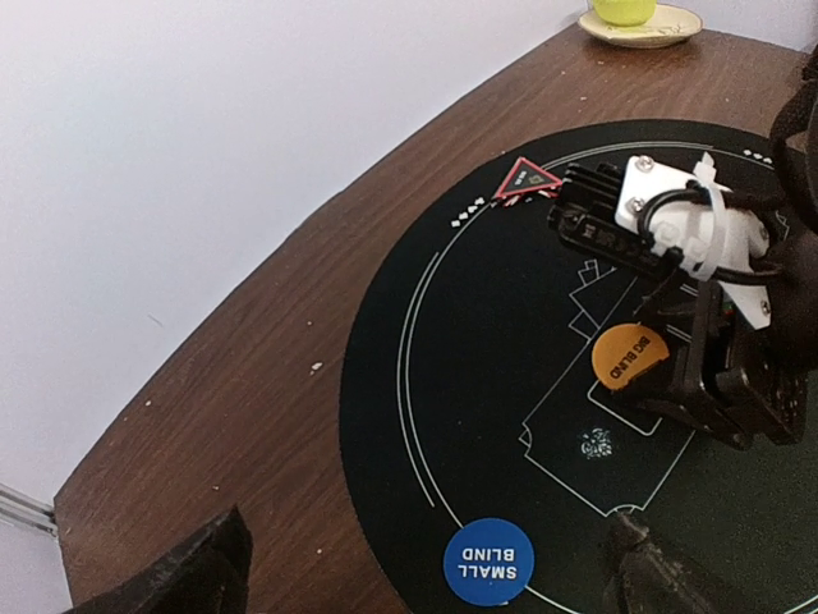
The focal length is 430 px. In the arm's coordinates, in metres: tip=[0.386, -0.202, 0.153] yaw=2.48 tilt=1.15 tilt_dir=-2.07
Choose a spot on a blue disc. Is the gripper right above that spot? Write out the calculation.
Blue disc: at (490, 555)
Going straight down, the gripper lands at: (514, 581)
Gap right in the picture ≈ -0.012 m
Gap up in the picture ≈ 0.015 m
Picture right, in the arm's axes = (cos(yaw), sin(yaw)) = (cos(2.48), sin(2.48)) = (-0.789, 0.614)
Picture up, in the arm's axes = (-sin(yaw), cos(yaw)) = (-0.614, -0.789)
Move = gap right × picture right + gap up × picture up = -0.012 × (-0.789, 0.614) + 0.015 × (-0.614, -0.789) = (0.000, -0.019) m
Goal = tip + move = (0.386, -0.202) + (0.000, -0.019) = (0.386, -0.221) m
Length of the move = √(0.000² + (-0.019)²) = 0.019 m
Lined up (within 0.02 m)? 0.019 < 0.02, so yes
